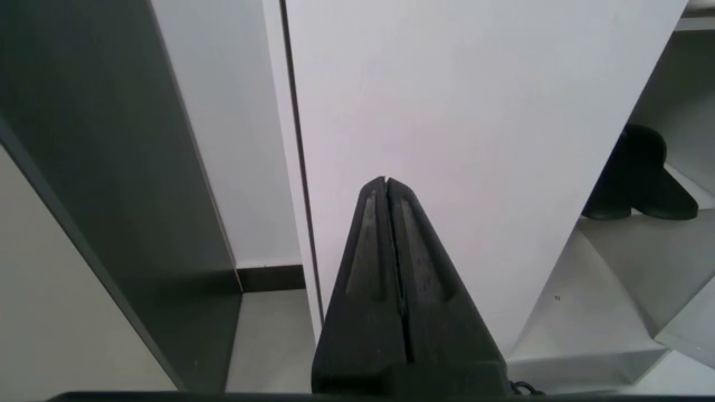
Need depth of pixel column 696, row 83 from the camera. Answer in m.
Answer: 0.451 m.
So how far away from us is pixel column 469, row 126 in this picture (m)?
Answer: 0.257 m.
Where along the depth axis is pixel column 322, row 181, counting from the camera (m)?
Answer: 0.274 m.
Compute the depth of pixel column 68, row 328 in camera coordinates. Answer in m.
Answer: 0.379 m.
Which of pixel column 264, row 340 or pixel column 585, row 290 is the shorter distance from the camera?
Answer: Pixel column 585, row 290.
